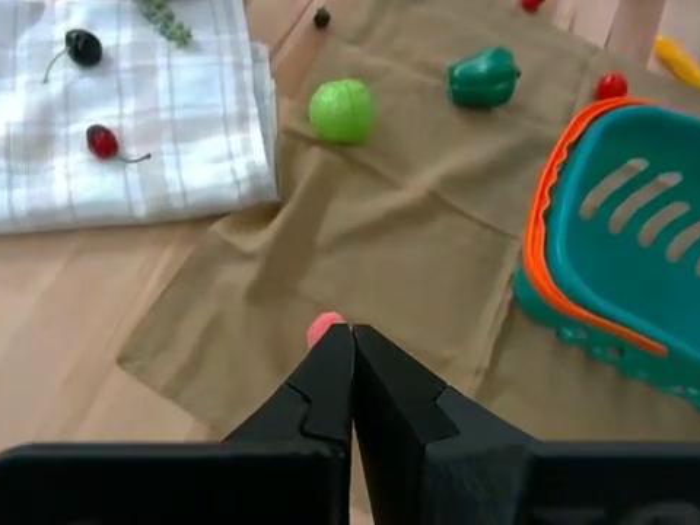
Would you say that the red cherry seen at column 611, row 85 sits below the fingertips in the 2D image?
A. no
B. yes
A
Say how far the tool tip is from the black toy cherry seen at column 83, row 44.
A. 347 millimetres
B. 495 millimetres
A
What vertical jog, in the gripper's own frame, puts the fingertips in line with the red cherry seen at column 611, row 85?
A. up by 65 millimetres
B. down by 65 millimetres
A
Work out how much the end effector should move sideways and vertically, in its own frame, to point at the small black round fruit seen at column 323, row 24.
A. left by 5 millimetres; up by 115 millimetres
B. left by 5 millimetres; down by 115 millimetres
A
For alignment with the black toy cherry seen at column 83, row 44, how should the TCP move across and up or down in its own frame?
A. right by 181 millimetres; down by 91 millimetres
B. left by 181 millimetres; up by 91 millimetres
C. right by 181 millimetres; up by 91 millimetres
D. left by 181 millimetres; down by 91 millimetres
B
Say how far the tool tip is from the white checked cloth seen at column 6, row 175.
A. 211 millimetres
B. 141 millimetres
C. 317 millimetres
C
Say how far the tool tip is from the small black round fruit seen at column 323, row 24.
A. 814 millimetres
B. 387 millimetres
B
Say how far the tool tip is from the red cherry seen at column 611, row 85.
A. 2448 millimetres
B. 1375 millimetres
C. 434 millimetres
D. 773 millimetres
C
